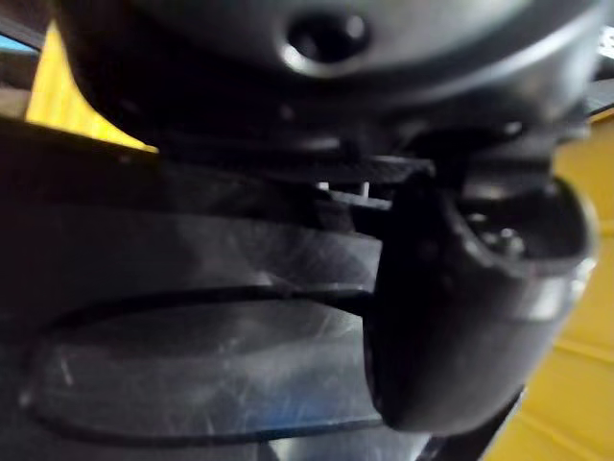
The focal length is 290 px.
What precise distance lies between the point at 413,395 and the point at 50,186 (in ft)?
0.318

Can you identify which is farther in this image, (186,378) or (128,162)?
(186,378)

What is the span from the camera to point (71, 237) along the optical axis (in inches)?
2.70

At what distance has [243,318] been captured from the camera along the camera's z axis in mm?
93

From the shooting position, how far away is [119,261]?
0.074m

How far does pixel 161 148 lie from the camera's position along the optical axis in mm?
59

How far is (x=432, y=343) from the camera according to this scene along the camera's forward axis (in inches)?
2.44

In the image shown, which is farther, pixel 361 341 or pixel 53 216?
pixel 361 341

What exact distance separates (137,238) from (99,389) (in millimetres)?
49

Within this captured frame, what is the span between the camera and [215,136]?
0.051 metres

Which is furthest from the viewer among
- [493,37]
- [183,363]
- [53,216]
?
[183,363]

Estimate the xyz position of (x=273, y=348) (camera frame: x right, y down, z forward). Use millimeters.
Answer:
(-16, 36, 99)

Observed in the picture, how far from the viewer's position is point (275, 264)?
9.1cm

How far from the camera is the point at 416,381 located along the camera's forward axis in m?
0.068

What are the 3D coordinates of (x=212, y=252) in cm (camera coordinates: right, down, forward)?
(-3.1, 0.2, 8.2)

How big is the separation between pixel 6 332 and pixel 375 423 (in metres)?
0.122

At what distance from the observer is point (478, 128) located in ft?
0.161

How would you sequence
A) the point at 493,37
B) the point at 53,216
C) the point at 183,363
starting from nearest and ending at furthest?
the point at 493,37
the point at 53,216
the point at 183,363

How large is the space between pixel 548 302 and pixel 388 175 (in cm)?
3.9

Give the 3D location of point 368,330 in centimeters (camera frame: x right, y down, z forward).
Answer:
(1.5, 2.6, 8.6)

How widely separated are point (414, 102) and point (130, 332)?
0.301 feet

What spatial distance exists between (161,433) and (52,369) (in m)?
0.038
